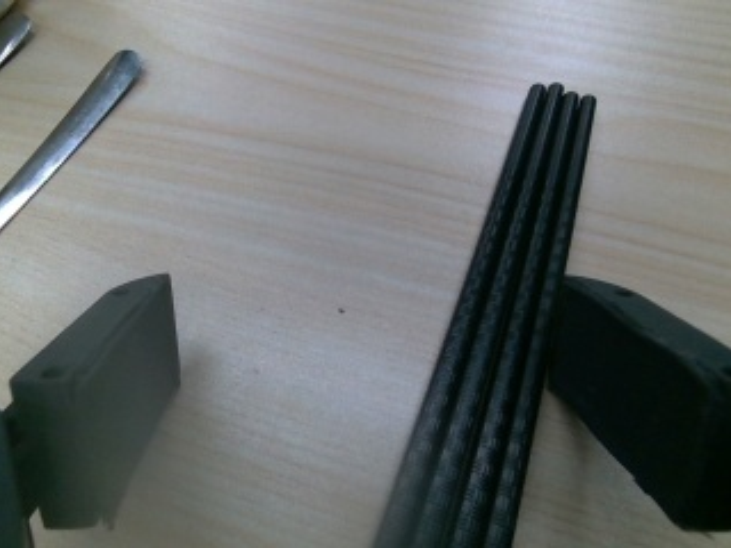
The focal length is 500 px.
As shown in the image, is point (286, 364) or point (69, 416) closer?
point (69, 416)

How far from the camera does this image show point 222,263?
114 millimetres

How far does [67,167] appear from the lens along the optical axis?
0.124 m

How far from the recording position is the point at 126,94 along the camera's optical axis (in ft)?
0.452

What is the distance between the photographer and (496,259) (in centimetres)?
11.9

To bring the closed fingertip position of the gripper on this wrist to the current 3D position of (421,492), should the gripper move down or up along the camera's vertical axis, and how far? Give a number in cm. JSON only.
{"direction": "down", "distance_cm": 3.4}

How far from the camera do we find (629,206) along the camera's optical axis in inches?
5.17

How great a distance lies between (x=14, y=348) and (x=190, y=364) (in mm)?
39

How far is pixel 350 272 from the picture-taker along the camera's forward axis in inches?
4.55

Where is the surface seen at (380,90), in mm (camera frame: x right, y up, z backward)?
(4, 54, -146)

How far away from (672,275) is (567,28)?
0.090 m

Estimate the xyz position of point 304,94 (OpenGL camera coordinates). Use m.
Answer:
(-0.018, 0.052, -0.143)

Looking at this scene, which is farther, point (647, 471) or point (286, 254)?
point (286, 254)

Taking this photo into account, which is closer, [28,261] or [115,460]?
[115,460]

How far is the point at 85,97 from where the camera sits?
135mm

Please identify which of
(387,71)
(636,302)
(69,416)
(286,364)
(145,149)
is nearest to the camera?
(69,416)

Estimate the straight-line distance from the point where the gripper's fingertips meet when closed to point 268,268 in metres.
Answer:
0.023

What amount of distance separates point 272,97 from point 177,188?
1.59 inches

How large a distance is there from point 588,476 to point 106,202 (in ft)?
0.406

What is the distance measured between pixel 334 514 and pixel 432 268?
0.187 feet

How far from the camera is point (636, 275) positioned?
0.398 feet

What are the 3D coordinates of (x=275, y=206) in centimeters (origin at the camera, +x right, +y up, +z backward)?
(-2.3, 1.7, -12.3)

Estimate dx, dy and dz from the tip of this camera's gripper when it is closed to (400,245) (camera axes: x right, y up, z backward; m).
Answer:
(0.010, 0.013, -0.008)

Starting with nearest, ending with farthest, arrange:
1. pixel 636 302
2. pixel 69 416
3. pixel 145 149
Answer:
pixel 69 416 → pixel 636 302 → pixel 145 149

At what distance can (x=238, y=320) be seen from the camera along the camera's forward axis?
0.353 feet

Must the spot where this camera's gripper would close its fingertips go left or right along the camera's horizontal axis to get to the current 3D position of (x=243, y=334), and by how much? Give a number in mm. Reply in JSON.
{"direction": "left", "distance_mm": 25}
